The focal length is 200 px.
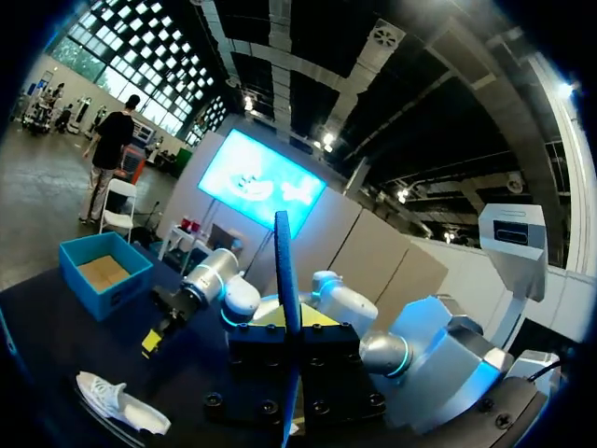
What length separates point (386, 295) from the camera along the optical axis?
2.237 metres

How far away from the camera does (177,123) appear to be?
18.423 feet

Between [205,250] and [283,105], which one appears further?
[283,105]

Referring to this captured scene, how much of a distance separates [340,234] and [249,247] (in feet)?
3.522

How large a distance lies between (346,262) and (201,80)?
320.98 inches

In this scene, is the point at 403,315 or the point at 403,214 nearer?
the point at 403,315

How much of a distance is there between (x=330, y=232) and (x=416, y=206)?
5.967m

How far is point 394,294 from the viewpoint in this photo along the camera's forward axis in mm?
2233

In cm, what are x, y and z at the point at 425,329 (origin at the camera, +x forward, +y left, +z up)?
(39.3, -34.4, -27.1)

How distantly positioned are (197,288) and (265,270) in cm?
185.1

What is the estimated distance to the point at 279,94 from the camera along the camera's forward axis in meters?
5.170

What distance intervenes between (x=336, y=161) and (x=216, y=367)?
749.0 cm

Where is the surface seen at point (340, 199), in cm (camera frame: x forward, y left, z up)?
(216.6, -49.4, 33.1)

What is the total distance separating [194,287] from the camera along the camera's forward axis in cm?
41.7

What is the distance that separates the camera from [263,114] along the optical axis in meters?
6.787

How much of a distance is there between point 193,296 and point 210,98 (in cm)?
853.2

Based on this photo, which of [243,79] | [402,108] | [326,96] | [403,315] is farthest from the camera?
[243,79]

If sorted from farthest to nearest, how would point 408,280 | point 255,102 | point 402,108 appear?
point 255,102, point 402,108, point 408,280

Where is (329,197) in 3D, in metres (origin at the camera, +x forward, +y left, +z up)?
(2.167, -0.366, 0.349)

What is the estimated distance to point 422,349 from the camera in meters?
0.366

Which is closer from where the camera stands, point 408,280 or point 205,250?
point 205,250

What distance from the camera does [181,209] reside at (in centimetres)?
239.2

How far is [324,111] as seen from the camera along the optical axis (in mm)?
5192
